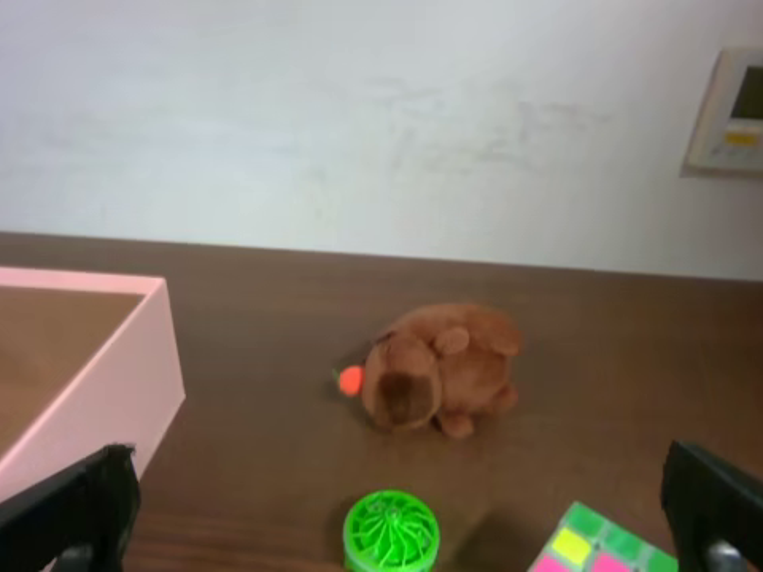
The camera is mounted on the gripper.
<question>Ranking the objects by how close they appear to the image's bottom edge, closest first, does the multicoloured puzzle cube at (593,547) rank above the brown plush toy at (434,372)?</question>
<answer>yes</answer>
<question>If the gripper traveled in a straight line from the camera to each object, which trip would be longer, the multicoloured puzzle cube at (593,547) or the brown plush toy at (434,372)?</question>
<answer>the brown plush toy</answer>
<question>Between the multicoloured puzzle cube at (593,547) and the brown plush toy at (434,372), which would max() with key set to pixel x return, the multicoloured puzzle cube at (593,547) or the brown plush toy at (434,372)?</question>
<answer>the multicoloured puzzle cube</answer>
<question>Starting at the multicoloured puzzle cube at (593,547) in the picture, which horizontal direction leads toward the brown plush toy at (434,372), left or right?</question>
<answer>left</answer>
